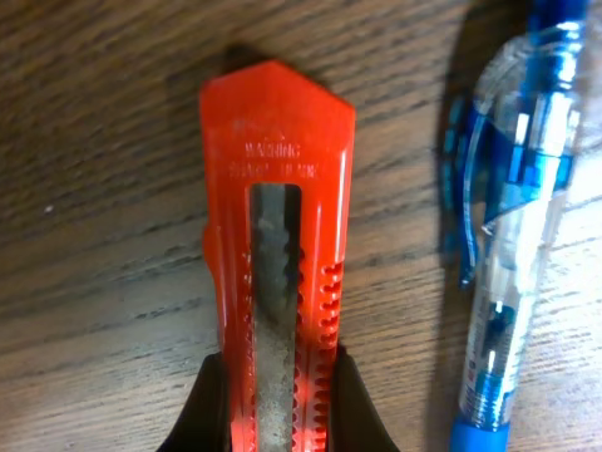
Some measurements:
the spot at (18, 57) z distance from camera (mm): 67
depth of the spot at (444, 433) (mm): 106
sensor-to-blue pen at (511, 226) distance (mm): 70
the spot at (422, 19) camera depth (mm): 63
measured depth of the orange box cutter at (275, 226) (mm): 70
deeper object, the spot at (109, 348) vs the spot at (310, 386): spot at (109, 348)
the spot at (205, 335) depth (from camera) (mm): 95
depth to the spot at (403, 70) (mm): 66
